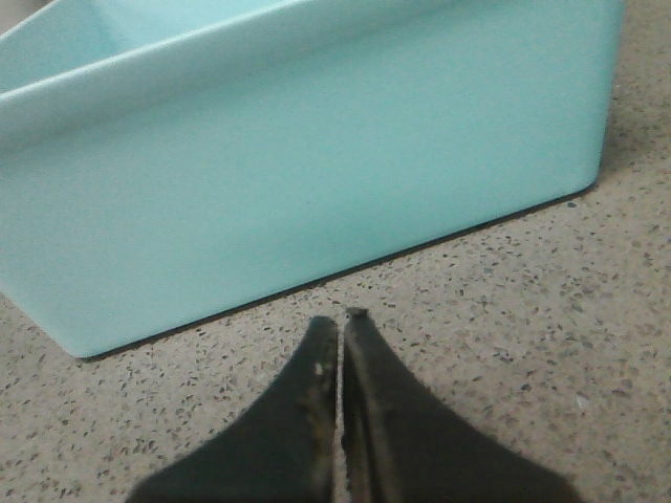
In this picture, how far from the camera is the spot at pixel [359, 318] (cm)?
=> 11.3 cm
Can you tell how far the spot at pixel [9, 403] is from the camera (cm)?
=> 19.2 cm
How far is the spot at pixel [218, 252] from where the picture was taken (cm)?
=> 17.9 cm
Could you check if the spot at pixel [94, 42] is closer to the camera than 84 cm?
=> Yes
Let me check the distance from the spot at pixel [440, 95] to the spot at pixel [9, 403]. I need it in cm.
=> 18.8 cm
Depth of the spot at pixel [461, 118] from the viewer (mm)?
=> 168 mm
